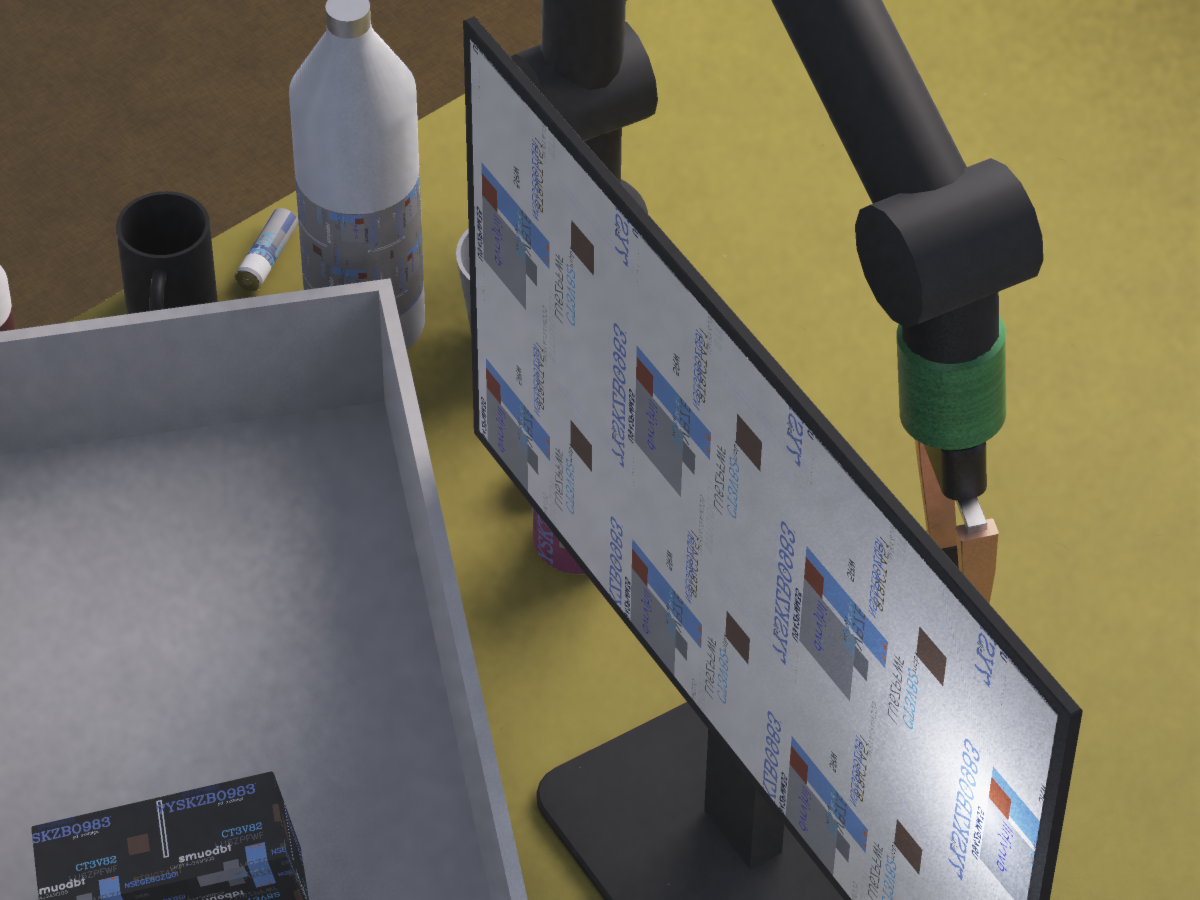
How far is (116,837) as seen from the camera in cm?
234.7

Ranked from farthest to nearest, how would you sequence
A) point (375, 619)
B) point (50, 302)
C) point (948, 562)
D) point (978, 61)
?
1. point (50, 302)
2. point (978, 61)
3. point (375, 619)
4. point (948, 562)

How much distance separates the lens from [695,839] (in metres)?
2.469

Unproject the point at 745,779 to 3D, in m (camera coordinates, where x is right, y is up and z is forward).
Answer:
(0.092, -0.209, 2.395)

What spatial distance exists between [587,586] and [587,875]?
24.5cm

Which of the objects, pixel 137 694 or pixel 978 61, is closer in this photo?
pixel 137 694

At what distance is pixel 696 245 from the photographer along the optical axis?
111.66 inches

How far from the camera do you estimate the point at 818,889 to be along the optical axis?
2444mm

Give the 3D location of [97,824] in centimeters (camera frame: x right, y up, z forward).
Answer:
(-31.4, -23.4, 235.5)

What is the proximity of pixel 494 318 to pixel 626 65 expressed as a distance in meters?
0.331

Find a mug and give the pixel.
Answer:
(165, 252)

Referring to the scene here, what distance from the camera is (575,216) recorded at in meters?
2.234

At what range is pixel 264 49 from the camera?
161.36 inches

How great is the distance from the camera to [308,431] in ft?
8.884

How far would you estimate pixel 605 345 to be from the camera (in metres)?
2.275

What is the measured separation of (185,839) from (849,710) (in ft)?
1.455

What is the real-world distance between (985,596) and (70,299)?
5.587 ft

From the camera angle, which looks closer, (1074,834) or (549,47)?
(1074,834)
